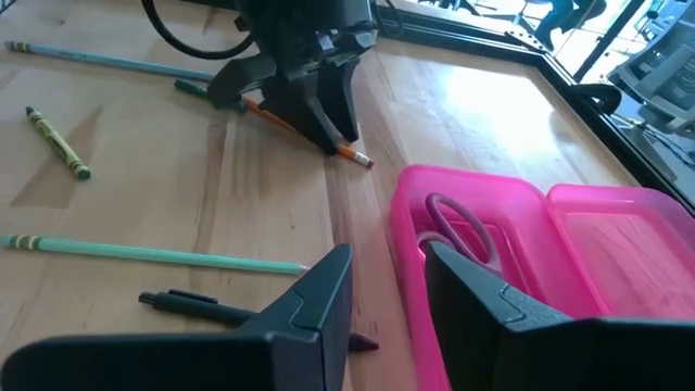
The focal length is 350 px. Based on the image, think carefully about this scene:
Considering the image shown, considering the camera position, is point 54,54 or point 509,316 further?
point 54,54

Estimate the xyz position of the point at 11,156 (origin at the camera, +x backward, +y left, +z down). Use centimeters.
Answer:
(-24.8, 24.3, -2.9)

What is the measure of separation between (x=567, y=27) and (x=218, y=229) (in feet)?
10.013

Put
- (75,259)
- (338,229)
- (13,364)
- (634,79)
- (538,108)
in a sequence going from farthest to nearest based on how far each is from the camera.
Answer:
(634,79) > (538,108) > (338,229) > (75,259) > (13,364)

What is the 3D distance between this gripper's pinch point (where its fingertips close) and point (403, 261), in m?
0.150

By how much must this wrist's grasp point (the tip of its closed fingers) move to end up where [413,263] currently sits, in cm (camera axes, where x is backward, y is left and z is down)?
(-12.6, -2.9, 2.6)

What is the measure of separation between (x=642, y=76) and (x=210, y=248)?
267.9 cm

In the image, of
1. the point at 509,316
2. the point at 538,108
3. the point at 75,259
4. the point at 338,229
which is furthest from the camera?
the point at 538,108

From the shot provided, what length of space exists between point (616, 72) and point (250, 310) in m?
2.741

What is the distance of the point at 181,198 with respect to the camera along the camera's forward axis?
0.856 feet

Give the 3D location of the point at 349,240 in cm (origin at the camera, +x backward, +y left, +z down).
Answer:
(-27.3, 0.3, 3.4)

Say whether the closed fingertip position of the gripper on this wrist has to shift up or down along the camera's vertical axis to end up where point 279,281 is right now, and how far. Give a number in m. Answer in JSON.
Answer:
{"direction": "down", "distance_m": 0.038}

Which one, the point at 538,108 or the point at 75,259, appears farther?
the point at 538,108

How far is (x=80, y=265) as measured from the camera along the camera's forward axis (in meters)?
0.211

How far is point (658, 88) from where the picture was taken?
2006 millimetres

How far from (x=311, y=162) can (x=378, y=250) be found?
10.4cm

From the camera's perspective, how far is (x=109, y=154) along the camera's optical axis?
27.1cm

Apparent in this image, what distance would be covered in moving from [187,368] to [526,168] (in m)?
0.424

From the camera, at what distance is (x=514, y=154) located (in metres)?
0.411

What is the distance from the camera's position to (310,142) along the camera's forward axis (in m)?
0.338

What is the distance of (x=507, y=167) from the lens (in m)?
0.391

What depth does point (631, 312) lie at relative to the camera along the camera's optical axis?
0.293m

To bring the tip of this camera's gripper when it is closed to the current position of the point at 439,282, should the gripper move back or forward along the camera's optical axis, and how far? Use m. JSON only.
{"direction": "back", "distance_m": 0.022}

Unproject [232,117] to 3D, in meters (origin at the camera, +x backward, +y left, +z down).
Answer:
(-0.334, 0.115, -0.075)

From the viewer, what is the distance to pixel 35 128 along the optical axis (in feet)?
0.885

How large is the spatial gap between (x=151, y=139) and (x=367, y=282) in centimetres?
21.3

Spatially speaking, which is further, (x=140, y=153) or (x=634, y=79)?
(x=634, y=79)
